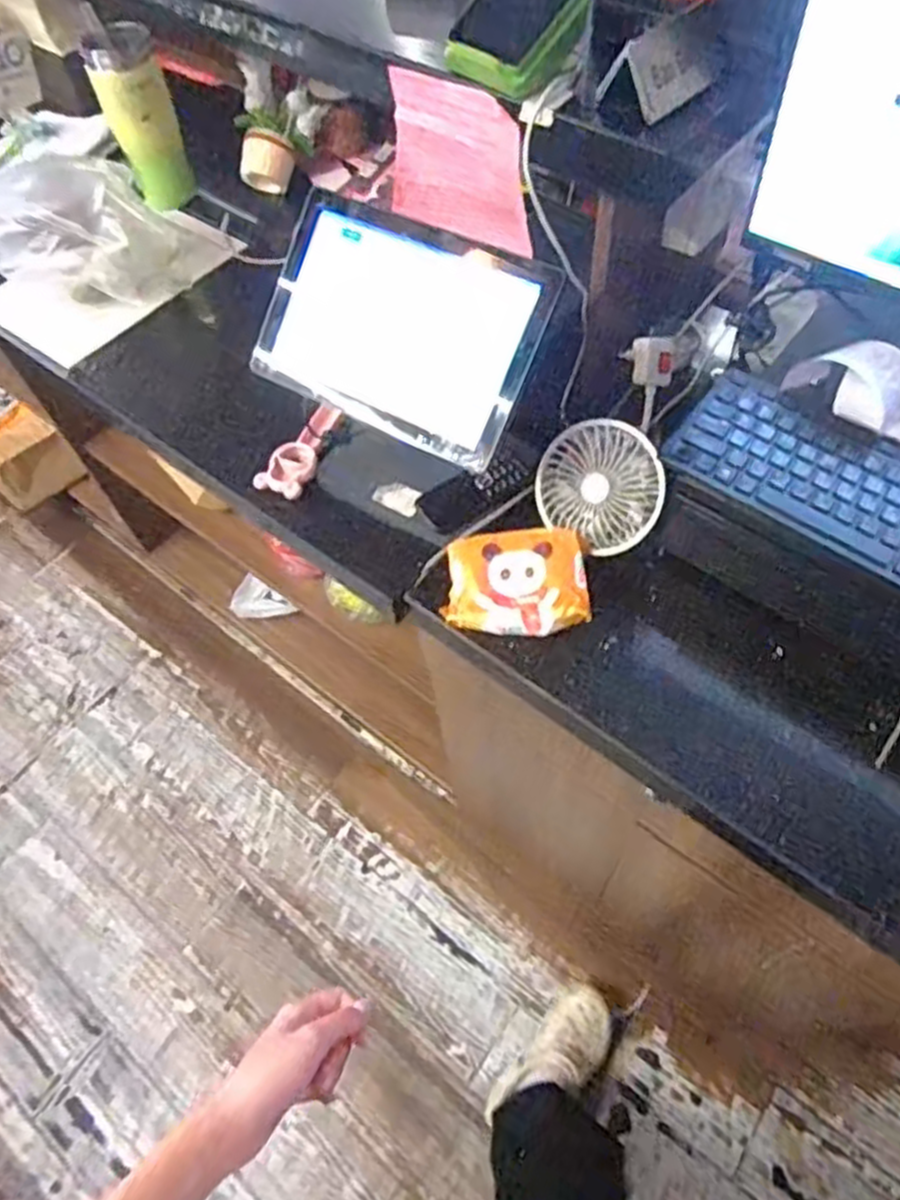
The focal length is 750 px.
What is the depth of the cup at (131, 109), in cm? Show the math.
Endpoints: (90, 3), (165, 212)
Actual span ≈ 30.0 cm
Apparent span = √((165 − 90)² + (212 − 3)²) = 222 px
Depth = focal length × actual span ÷ apparent span = 750 × 30.0 ÷ 222 = 101.4 cm
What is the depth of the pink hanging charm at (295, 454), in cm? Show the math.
Endpoints: (334, 406), (270, 493)
Actual span ≈ 11.7 cm
Apparent span = √((334 − 270)² + (493 − 406)²) = 108 px
Depth = focal length × actual span ÷ apparent span = 750 × 11.7 ÷ 108 = 81.2 cm
